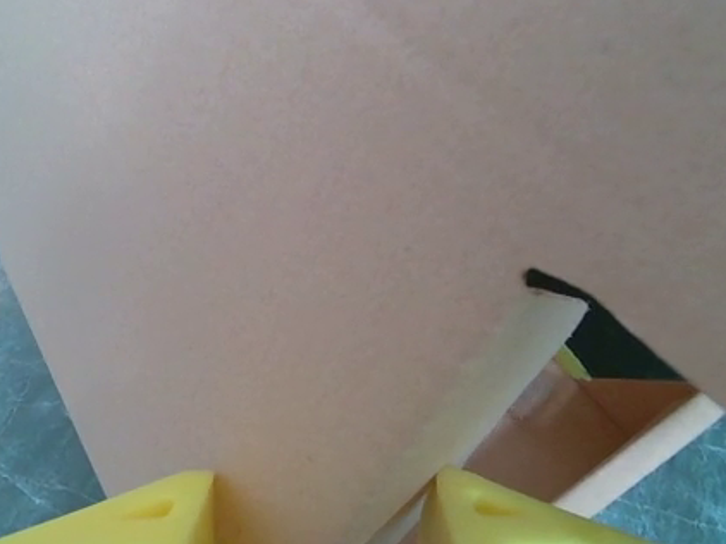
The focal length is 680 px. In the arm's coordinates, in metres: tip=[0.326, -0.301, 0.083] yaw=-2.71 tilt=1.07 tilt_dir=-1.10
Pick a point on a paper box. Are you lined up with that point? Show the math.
Paper box: pixel (338, 100)
Spot straight below the gripper: (318, 507)
Gap right in the picture ≈ 0.007 m
Gap up in the picture ≈ 0.028 m
Picture right, in the arm's axes = (cos(yaw), sin(yaw)) = (cos(-2.71), sin(-2.71)) = (-0.908, -0.418)
Picture up, in the arm's axes = (-sin(yaw), cos(yaw)) = (0.418, -0.908)
Move = gap right × picture right + gap up × picture up = 0.007 × (-0.908, -0.418) + 0.028 × (0.418, -0.908) = (0.005, -0.028) m
Goal = tip + move = (0.326, -0.301) + (0.005, -0.028) = (0.331, -0.329) m
Length of the move = √(0.005² + (-0.028)²) = 0.028 m
Lined up (within 0.02 m)? 0.028 ≥ 0.02, so no
